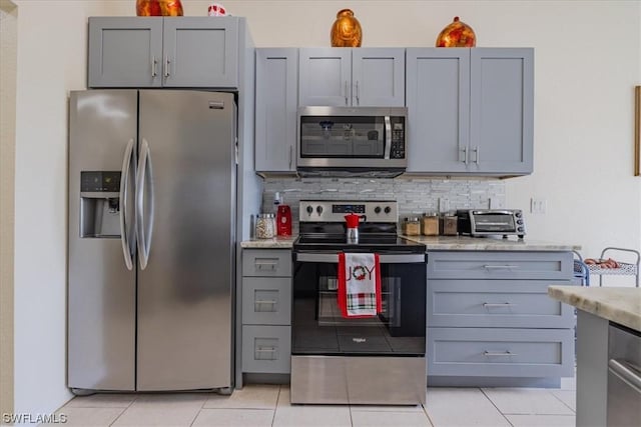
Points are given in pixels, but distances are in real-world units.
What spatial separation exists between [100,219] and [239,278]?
0.85 metres

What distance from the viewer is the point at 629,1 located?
109 inches

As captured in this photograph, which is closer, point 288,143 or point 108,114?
point 108,114

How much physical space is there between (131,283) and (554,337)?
241 centimetres

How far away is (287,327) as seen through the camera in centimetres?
206

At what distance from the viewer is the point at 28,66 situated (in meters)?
1.65

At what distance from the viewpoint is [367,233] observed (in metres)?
2.59

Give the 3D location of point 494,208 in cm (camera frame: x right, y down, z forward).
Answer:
(135, -4, 274)

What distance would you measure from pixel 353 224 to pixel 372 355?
819 mm

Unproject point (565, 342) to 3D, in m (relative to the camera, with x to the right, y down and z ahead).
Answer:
(1.42, 0.75, 2.04)

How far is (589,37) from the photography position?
2760 mm

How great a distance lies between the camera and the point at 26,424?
5.41ft

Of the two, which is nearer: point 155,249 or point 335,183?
point 155,249

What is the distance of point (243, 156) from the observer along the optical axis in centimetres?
211

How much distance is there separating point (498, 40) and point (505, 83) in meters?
0.66

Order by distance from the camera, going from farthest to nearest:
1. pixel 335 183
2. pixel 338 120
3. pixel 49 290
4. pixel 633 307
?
pixel 335 183
pixel 338 120
pixel 49 290
pixel 633 307

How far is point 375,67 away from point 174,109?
1316mm

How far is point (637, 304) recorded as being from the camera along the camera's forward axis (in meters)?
0.74

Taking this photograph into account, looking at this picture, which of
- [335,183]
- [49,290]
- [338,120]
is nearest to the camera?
[49,290]

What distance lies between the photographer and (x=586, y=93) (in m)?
2.76

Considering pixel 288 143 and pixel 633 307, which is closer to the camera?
pixel 633 307

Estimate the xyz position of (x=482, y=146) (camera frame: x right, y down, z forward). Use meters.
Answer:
(1.09, -0.45, 2.38)

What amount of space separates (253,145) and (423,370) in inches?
68.0
